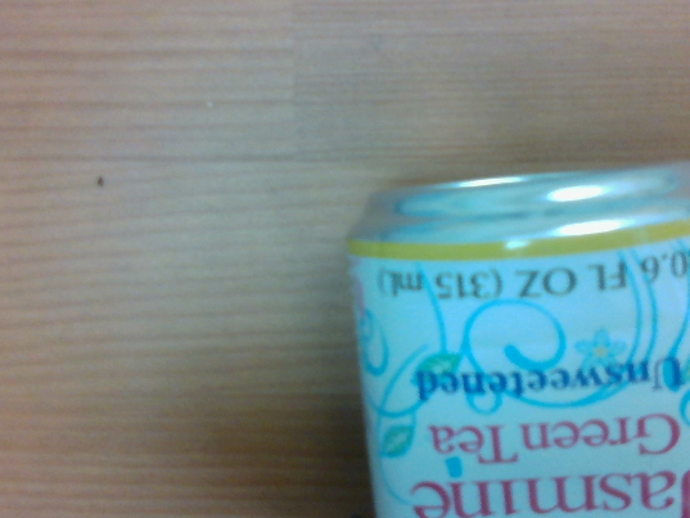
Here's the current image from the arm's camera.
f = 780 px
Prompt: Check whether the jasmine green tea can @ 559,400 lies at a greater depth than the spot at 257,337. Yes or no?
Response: No.

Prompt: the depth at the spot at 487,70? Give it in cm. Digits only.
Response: 12.0

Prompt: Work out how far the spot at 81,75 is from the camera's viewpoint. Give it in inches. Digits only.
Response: 4.9

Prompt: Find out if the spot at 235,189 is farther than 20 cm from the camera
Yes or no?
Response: No.

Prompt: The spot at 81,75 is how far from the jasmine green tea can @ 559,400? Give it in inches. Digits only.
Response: 3.4

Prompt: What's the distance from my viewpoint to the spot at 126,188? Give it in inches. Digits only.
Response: 4.9

